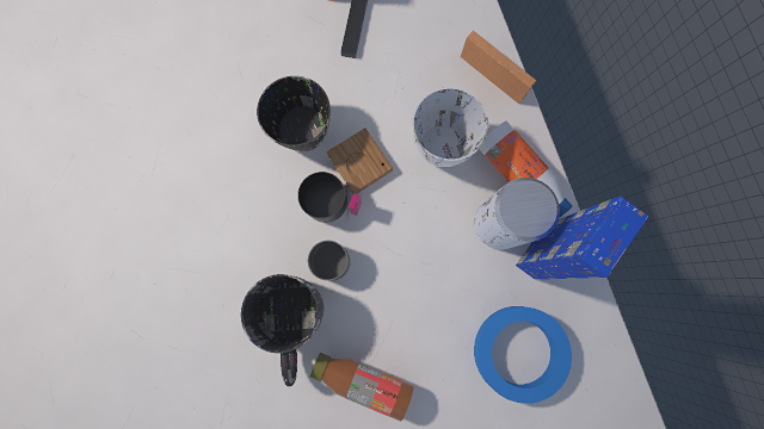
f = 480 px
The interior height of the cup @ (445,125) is 3 in.
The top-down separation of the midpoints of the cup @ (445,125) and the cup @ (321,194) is 6 in.
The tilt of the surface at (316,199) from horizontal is 0°.
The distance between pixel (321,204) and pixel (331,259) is 3 in.
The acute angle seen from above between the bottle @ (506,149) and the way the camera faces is 36°.
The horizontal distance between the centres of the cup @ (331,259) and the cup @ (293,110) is 7 in.
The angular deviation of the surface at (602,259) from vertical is 90°.
